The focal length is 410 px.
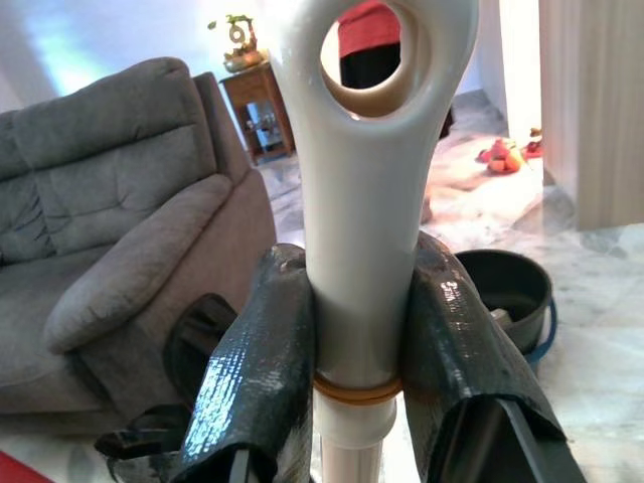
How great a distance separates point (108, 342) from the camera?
34.66 inches

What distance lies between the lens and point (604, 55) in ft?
3.62

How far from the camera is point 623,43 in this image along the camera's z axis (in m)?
1.08

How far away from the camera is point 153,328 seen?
2.894 feet

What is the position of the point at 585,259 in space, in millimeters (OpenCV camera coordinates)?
(800, 63, 1261)

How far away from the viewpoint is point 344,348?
0.08m

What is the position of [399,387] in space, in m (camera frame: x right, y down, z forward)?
(0.017, 0.034, 0.093)

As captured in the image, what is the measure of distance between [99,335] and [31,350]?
22.1 centimetres

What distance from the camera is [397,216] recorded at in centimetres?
6.7

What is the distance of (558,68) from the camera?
130.7 centimetres

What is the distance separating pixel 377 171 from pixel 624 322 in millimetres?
1236

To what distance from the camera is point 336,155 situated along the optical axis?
0.06 meters

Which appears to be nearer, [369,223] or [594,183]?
[369,223]

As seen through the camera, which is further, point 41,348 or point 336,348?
point 41,348

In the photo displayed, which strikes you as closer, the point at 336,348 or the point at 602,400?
the point at 336,348

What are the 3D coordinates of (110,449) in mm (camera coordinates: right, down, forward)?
(-488, 477, 924)

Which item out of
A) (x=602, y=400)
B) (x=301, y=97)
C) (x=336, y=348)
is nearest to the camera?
(x=301, y=97)

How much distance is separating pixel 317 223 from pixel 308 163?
0.036 ft

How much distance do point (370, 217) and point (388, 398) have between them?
0.155 feet

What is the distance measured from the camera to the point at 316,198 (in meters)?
0.07

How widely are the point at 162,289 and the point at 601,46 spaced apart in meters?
1.28

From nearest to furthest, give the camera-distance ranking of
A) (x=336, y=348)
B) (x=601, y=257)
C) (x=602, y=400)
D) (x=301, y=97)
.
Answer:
(x=301, y=97) < (x=336, y=348) < (x=602, y=400) < (x=601, y=257)

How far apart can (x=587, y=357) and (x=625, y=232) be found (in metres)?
0.56
